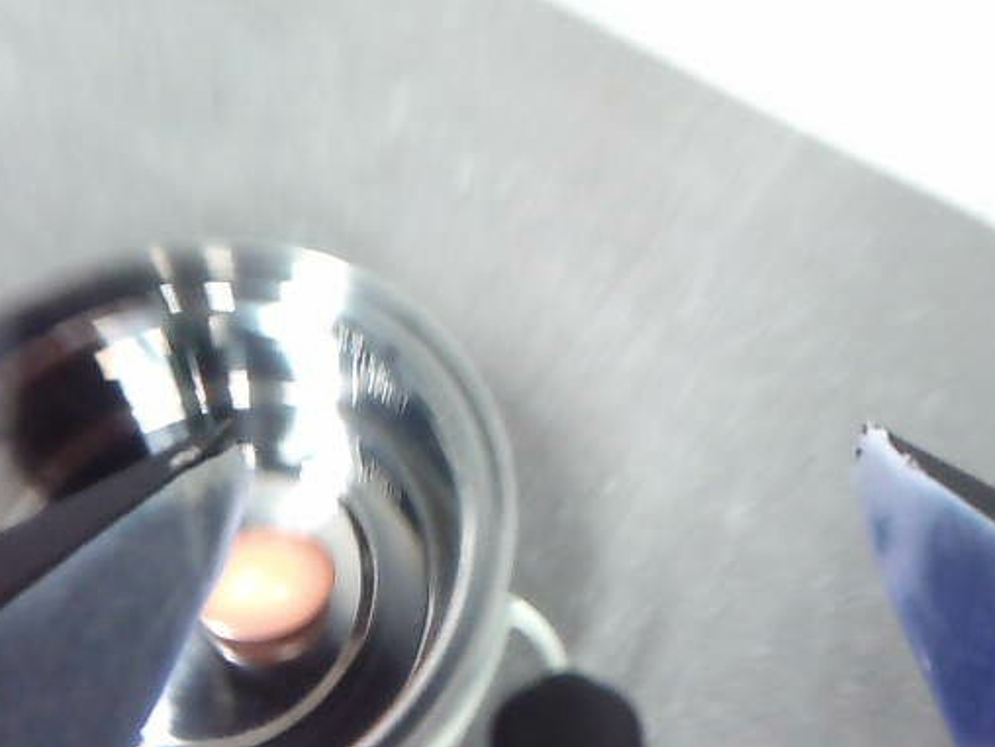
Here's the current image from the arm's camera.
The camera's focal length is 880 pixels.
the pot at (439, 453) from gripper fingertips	24.9 centimeters
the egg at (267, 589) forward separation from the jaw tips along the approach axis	20.7 centimeters
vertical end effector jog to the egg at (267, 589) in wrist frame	Down: 20.5 centimeters
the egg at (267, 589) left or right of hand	Left
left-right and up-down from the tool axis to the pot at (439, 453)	Left: 4.7 centimeters; down: 13.3 centimeters
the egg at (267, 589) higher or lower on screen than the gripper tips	Lower
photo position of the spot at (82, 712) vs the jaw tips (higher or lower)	Lower
